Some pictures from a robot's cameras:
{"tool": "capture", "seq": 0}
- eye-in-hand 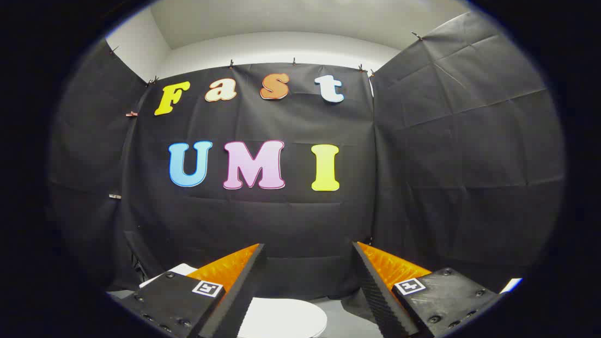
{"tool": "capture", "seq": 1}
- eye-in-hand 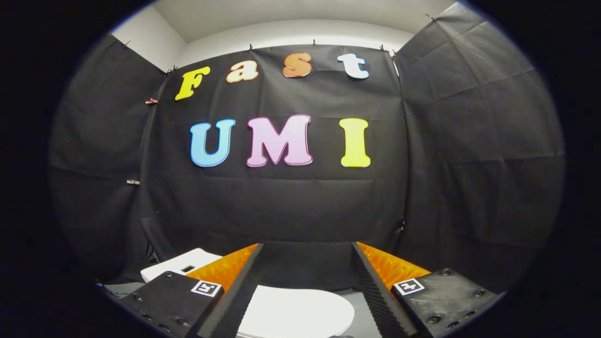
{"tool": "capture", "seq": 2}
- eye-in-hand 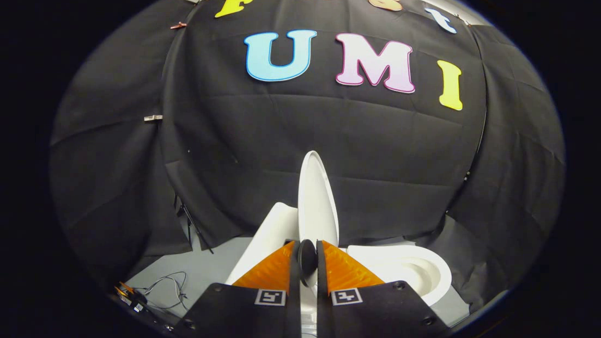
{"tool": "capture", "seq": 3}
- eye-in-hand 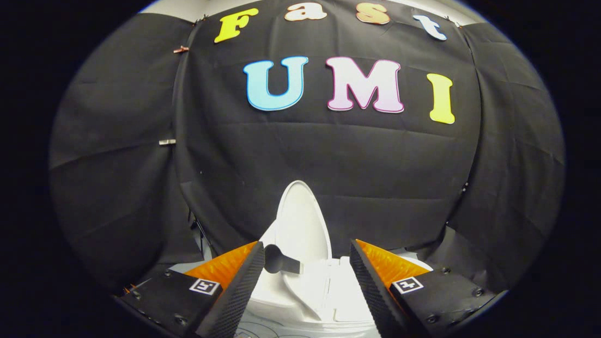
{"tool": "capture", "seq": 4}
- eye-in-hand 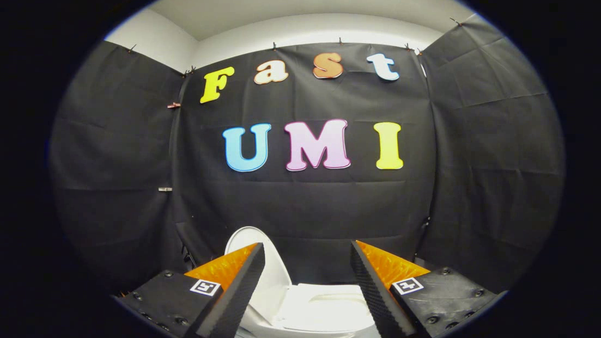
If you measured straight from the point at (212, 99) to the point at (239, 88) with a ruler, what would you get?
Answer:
22.9 cm
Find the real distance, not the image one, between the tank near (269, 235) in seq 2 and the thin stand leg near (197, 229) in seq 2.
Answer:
106.6 cm
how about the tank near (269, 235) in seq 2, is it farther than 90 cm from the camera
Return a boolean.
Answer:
false
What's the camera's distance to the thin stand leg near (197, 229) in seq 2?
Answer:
113.4 cm
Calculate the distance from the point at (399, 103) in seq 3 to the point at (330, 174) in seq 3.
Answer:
54.1 cm
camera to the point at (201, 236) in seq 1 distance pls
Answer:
94.9 cm
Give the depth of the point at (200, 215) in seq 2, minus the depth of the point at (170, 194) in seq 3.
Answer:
17.3 cm
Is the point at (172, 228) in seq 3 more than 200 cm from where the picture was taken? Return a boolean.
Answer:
false
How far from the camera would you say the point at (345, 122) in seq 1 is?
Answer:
93.0 cm
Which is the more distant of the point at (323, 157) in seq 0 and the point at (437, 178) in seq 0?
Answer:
the point at (323, 157) in seq 0
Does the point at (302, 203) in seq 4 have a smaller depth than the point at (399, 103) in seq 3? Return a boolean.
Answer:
false
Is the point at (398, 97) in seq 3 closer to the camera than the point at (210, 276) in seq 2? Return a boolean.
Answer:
true
